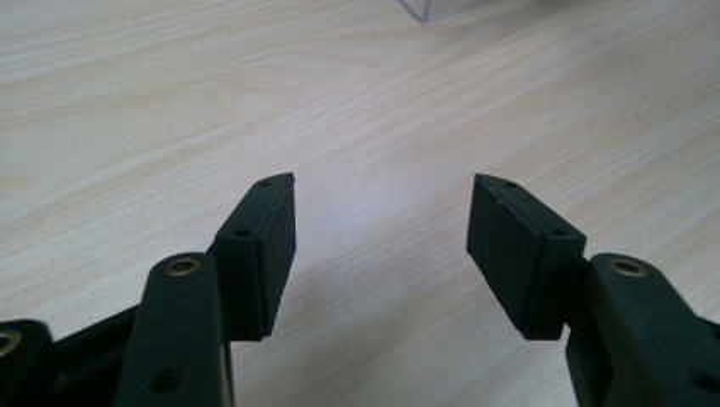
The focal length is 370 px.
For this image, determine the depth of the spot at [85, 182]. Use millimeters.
I'd say 132 millimeters.
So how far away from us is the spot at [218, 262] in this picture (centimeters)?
Looks like 7.1 centimeters.
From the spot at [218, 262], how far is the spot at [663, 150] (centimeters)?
That's roughly 18.4 centimeters.
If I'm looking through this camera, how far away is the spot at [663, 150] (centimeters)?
Estimated at 15.8 centimeters.
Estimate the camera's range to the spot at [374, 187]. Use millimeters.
I'd say 138 millimeters.
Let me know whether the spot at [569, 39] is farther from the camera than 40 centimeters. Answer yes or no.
No.
